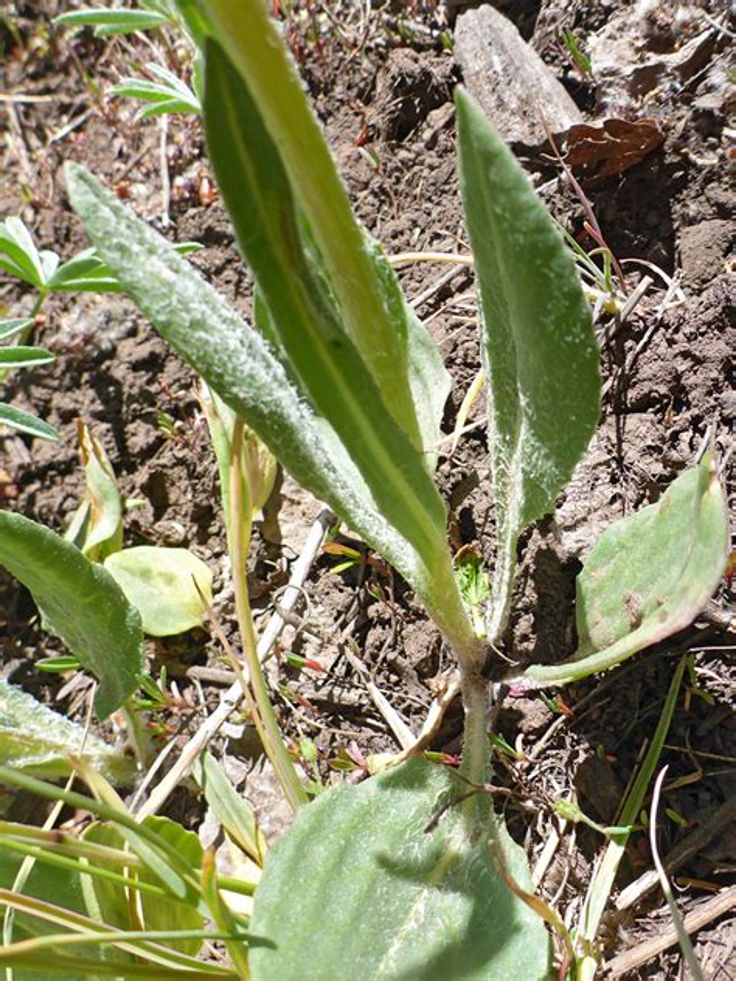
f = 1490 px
Operator: Would the small stick located at column 236, row 688 be farther from the viewpoint than the narrow lance-shaped leaf located at column 525, row 342? (Y/N)
Robot: Y
Operator: Would the curled dry leaf located at column 611, row 146 be farther from the viewpoint than the spot at pixel column 364, row 81? (Y/N)
Robot: N
Operator: Would the spot at pixel column 163, row 190 be farther from the viewpoint than the spot at pixel column 59, row 606? (Y/N)
Robot: Y
Operator: Give me the depth of the thick plant stem located at column 247, row 630. I need it in inches.
Robot: about 12.2 in
Operator: Depth reading at the spot at pixel column 559, row 142 in inches?
Robot: about 13.7 in
Operator: How far do you reckon the curled dry leaf located at column 611, row 146 is from the small stick located at column 236, row 688 in inches?
Robot: about 5.9 in
